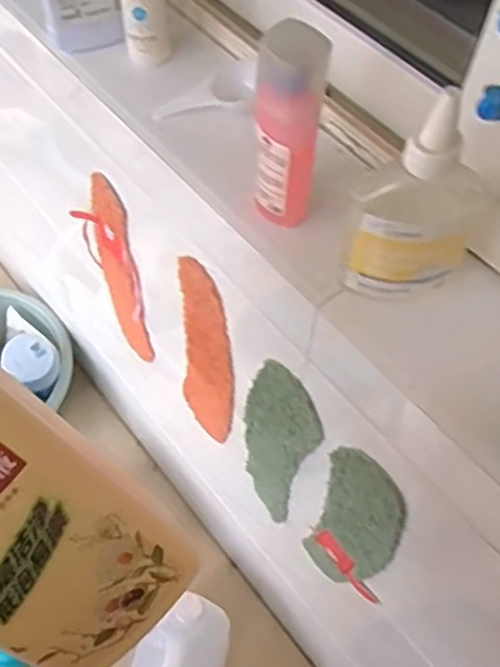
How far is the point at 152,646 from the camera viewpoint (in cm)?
103.7

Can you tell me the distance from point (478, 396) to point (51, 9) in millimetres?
492

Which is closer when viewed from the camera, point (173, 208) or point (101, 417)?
point (101, 417)

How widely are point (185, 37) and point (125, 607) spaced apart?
20.48 inches

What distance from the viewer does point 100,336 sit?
1.403 meters

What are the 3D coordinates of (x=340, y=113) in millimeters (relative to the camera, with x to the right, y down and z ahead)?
(73, -181, 597)

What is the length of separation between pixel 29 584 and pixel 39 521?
1.22 inches

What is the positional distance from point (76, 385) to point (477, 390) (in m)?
1.020

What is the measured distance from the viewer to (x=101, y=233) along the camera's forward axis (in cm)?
83.8

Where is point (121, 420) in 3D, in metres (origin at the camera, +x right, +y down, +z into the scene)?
(-0.267, 0.181, 1.438)

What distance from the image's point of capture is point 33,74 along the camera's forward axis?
150.4cm

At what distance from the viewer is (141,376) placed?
4.517 ft

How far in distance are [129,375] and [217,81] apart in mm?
875

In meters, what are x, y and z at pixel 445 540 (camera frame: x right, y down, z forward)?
(0.295, 0.316, 1.099)

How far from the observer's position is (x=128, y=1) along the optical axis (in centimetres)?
59.8

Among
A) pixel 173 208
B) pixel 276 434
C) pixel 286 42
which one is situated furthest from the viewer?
pixel 173 208

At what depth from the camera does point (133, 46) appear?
640 mm

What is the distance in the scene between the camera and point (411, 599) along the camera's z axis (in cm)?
110.5

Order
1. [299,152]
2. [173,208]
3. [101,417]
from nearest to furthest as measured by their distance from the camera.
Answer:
1. [299,152]
2. [101,417]
3. [173,208]

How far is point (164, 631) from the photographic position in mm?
1029

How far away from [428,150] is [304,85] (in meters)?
0.096

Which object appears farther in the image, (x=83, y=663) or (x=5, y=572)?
(x=83, y=663)

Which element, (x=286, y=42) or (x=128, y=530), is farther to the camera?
(x=286, y=42)
